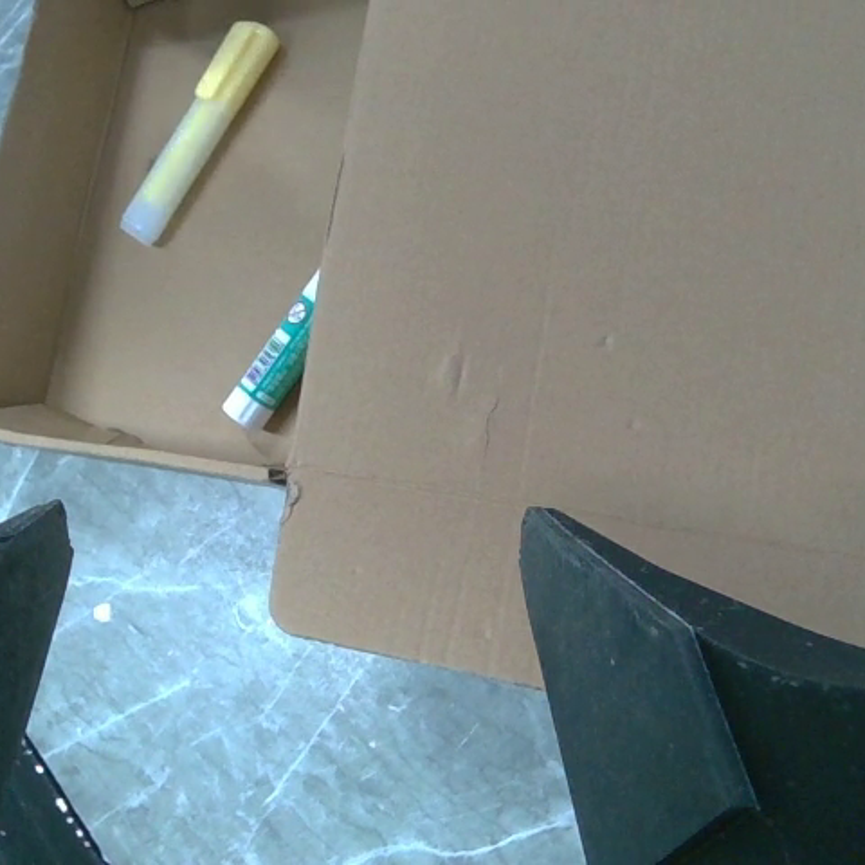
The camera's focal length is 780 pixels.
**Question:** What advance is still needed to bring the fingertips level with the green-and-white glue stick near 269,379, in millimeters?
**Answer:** 143

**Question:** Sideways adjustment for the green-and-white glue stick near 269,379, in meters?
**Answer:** left: 0.018

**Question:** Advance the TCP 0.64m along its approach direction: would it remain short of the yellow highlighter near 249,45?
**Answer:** no

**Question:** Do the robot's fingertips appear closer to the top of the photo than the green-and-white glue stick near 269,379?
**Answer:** no

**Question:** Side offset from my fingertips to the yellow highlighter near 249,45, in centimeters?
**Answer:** left: 3.1

